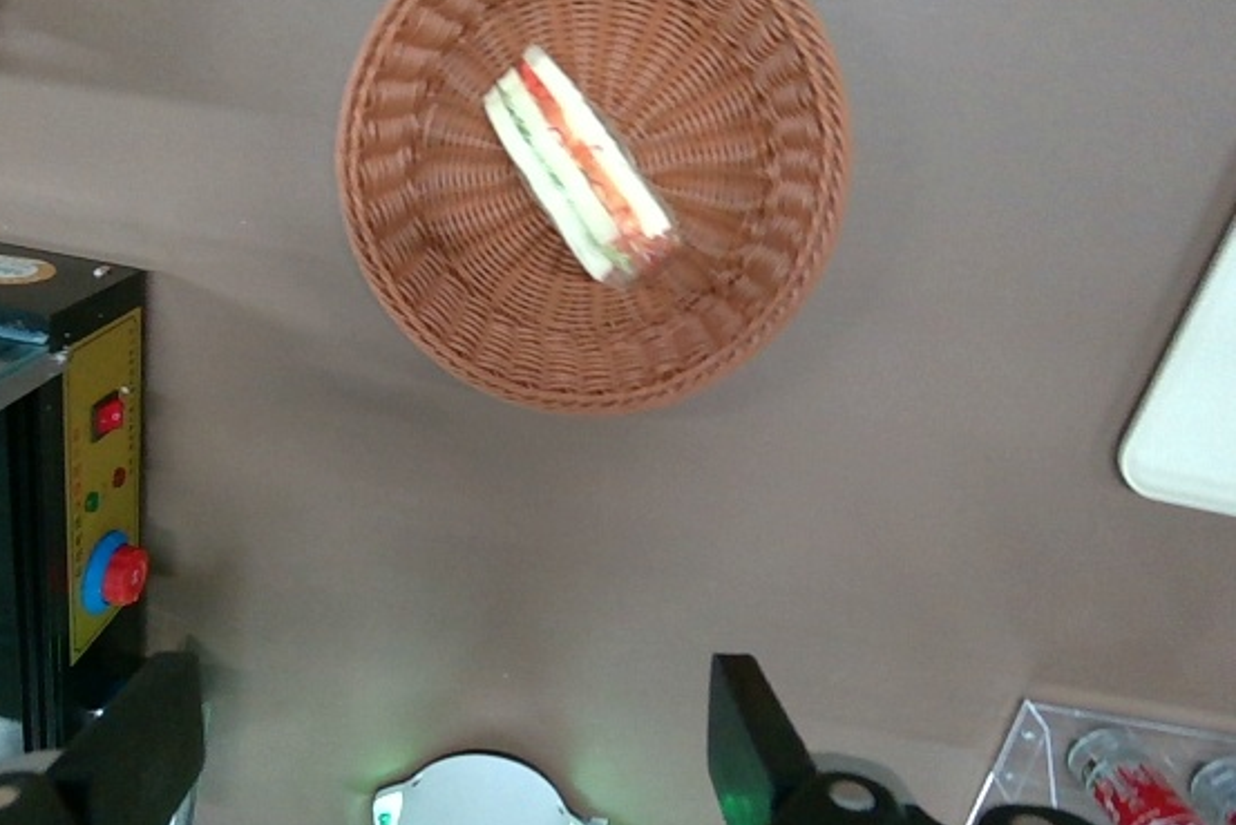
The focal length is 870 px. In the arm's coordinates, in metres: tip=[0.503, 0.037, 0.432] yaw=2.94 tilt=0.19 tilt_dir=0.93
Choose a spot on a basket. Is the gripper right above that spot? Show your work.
Basket: pixel (454, 320)
Where the gripper would land: (555, 257)
Error right in the image ≈ -0.064 m
Error up in the image ≈ -0.038 m
Image right, in the arm's axes = (cos(yaw), sin(yaw)) = (cos(2.94), sin(2.94)) = (-0.980, 0.200)
Image up, in the arm's axes = (-sin(yaw), cos(yaw)) = (-0.200, -0.980)
Move = error right × image right + error up × image up = -0.064 × (-0.980, 0.200) + (-0.038) × (-0.200, -0.980) = (0.070, 0.024) m
New position = tip + move = (0.503, 0.037) + (0.070, 0.024) = (0.573, 0.061) m
Distance to move = √(0.070² + 0.024²) = 0.074 m
Lined up (within 0.02 m)? 0.074 ≥ 0.02, so no
